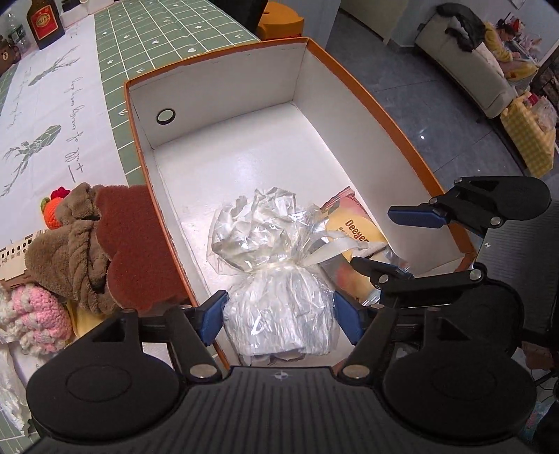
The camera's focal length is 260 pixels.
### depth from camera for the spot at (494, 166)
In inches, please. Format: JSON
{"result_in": 59.9}

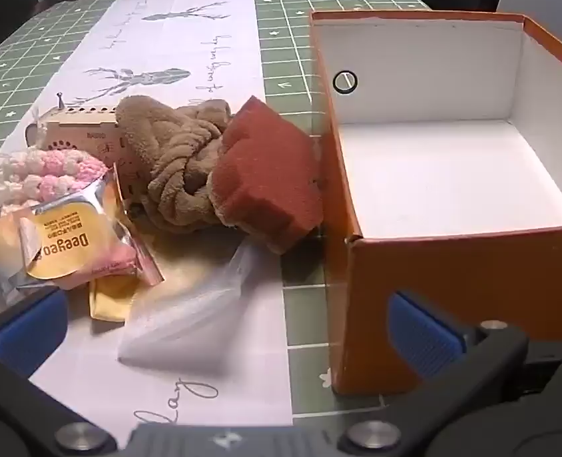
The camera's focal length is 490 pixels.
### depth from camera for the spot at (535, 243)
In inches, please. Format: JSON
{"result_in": 7.5}

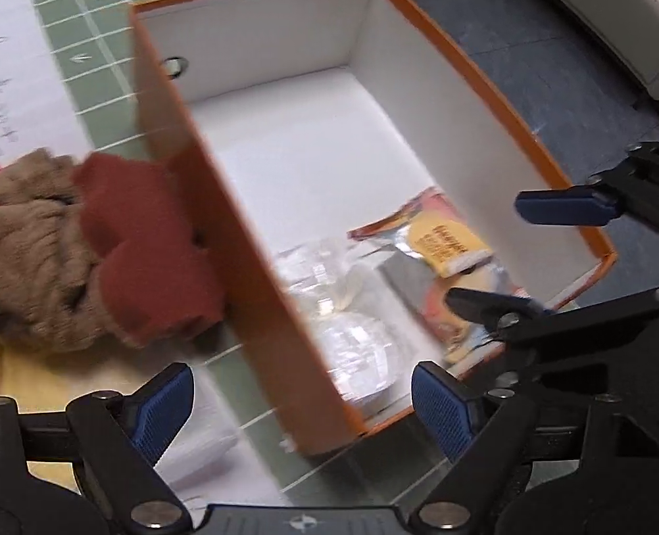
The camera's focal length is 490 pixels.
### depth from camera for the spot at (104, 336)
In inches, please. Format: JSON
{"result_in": 11.3}

